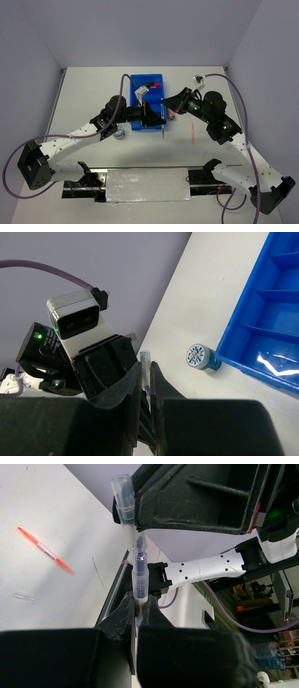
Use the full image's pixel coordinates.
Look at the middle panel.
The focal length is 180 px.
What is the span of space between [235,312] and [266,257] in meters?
0.136

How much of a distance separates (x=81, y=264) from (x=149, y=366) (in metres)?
0.690

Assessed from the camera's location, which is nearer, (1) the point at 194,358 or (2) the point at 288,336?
(2) the point at 288,336

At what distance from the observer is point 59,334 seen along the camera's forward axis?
7.02 inches

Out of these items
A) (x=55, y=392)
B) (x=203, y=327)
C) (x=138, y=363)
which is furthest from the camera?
(x=203, y=327)

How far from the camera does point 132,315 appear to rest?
2.743ft

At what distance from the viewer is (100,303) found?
19.0 centimetres

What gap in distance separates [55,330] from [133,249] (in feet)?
2.278

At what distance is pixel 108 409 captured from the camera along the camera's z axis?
0.043 metres

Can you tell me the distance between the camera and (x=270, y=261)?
0.402 meters

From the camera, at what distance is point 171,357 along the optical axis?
0.650m

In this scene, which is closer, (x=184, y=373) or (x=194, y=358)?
(x=194, y=358)

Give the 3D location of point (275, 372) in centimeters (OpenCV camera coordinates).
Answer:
(25.1, 6.1, 37.2)

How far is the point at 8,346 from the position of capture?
0.643m

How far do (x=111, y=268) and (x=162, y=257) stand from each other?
0.249 meters

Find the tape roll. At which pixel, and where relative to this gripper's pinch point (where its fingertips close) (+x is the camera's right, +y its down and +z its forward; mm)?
(201, 357), offset (125, 17, 304)

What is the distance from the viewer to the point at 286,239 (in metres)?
0.408

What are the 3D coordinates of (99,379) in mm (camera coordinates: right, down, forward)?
(-53, 36, 180)
